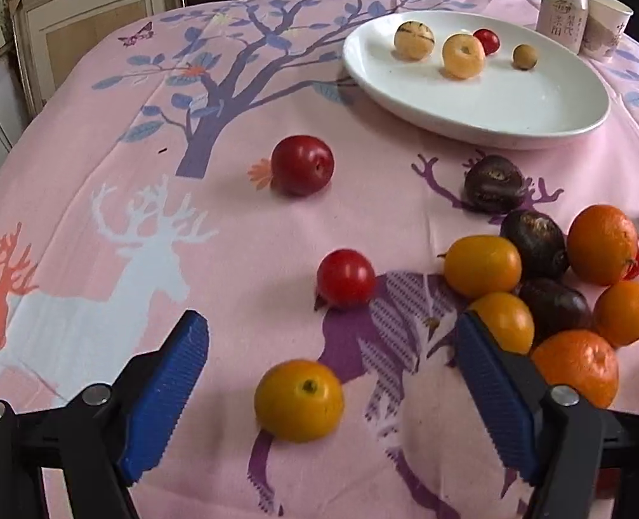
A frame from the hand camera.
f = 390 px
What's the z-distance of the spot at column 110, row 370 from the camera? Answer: 180 mm
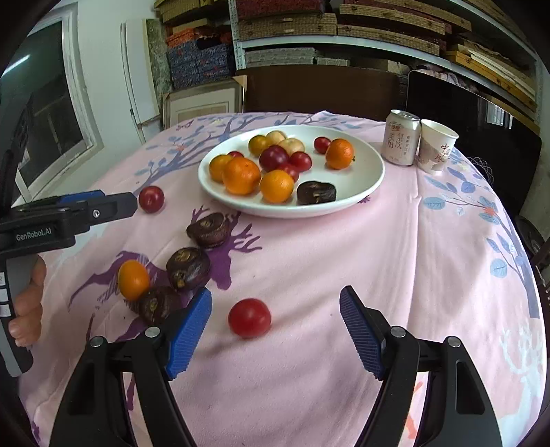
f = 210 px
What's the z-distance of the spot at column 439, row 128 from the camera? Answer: 262 mm
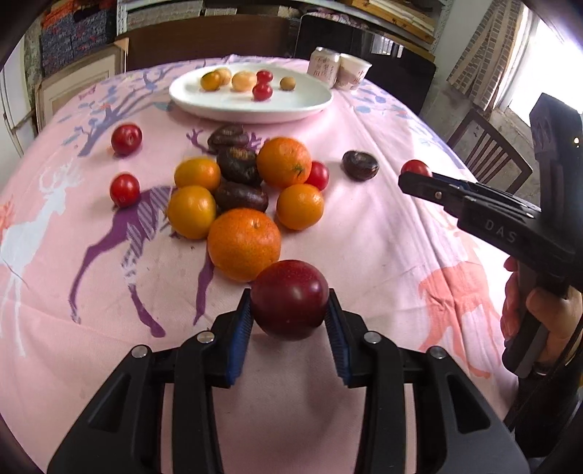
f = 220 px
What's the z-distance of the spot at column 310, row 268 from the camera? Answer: 108 mm
